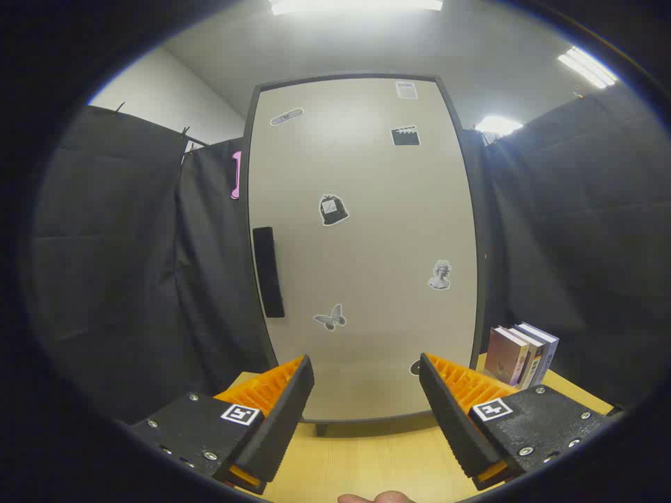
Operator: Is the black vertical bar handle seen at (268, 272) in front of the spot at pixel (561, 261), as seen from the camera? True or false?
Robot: True
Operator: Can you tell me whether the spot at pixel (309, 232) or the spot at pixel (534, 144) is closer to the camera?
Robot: Closer: the spot at pixel (309, 232)
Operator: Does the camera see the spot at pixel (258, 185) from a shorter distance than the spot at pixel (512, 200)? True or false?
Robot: True
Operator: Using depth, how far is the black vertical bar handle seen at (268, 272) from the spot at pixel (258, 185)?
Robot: About 0.157 metres, straight-line.
